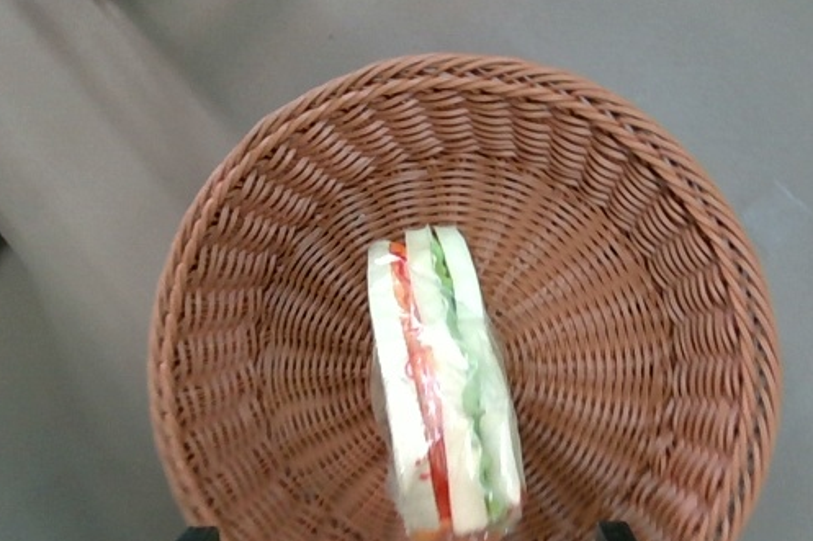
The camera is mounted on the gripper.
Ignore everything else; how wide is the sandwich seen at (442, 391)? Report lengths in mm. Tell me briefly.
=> Width-wise, the sandwich seen at (442, 391) comes in at 49 mm.
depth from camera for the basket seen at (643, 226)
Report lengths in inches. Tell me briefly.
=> The depth of the basket seen at (643, 226) is 12.1 in.
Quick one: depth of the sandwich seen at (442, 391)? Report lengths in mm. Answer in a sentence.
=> The sandwich seen at (442, 391) is at a depth of 247 mm.
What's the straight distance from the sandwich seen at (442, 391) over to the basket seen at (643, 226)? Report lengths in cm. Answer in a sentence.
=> The estimated distance from the basket seen at (643, 226) to the sandwich seen at (442, 391) is 13.4 cm.
